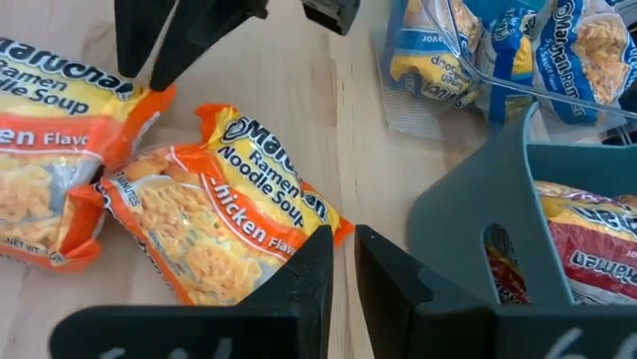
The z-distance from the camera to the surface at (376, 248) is 8.6 centimetres.
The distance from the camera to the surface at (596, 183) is 32.0 centimetres.
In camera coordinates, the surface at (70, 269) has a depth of 15.8 centimetres.
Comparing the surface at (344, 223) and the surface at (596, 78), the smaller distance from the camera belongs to the surface at (344, 223).
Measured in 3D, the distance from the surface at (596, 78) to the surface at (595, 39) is 3.1 centimetres.
